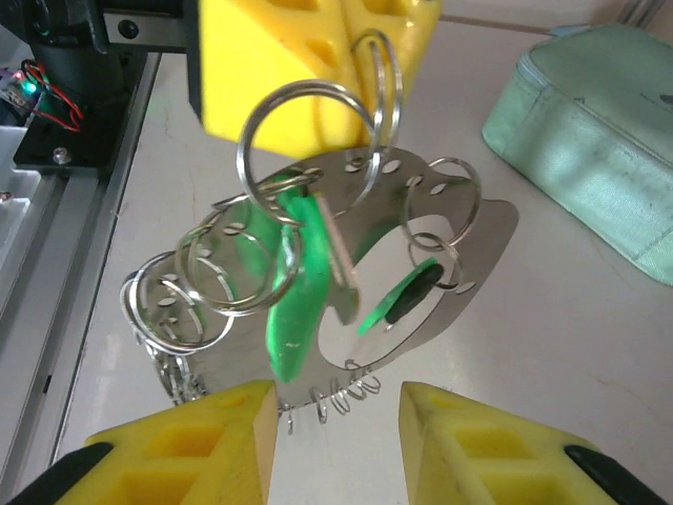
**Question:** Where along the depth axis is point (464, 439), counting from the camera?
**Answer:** 70 mm

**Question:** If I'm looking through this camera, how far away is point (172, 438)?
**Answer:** 71 mm

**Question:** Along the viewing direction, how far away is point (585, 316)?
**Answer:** 325 mm

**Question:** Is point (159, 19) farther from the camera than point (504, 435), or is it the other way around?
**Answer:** Point (159, 19)

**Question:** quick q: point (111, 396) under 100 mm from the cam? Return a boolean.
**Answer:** False

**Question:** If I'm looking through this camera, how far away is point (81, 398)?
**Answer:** 231 mm

